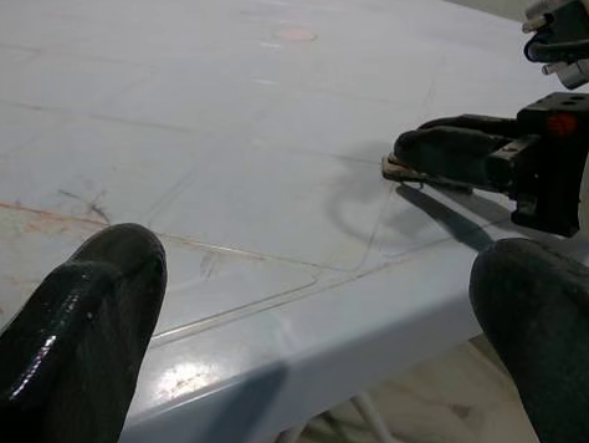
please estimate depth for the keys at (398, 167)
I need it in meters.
0.308 m
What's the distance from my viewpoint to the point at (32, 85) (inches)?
14.9 in
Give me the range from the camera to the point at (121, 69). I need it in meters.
0.423 m
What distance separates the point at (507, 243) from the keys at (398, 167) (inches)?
8.5 in
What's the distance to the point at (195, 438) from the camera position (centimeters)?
17.5 cm
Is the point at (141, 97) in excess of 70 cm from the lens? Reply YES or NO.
NO
